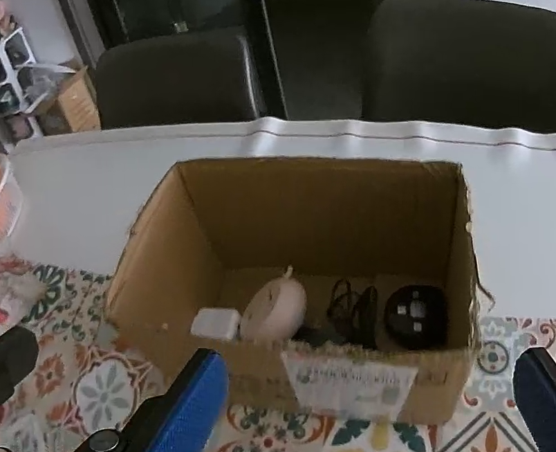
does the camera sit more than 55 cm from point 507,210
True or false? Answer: False.
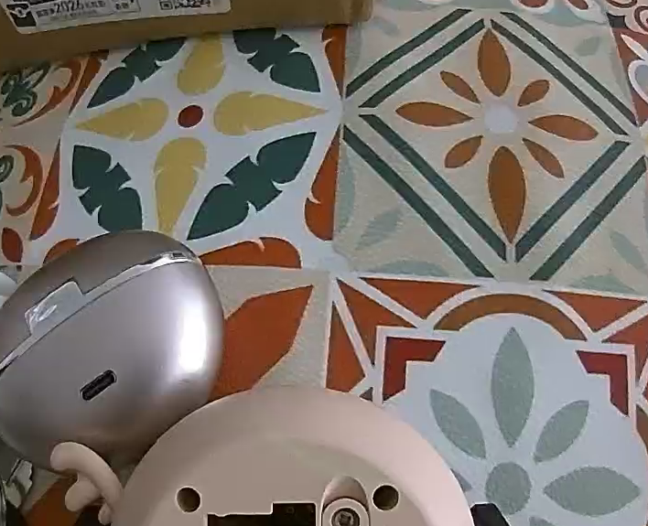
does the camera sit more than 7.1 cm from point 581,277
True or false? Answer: True.
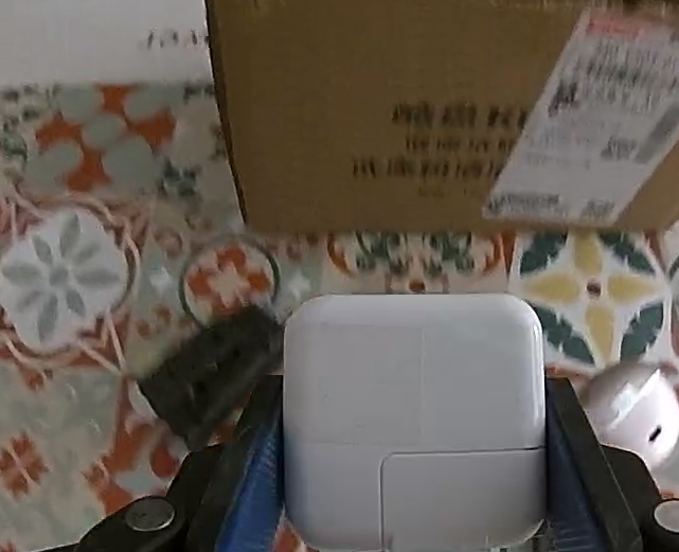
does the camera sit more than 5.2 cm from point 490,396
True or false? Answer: True.
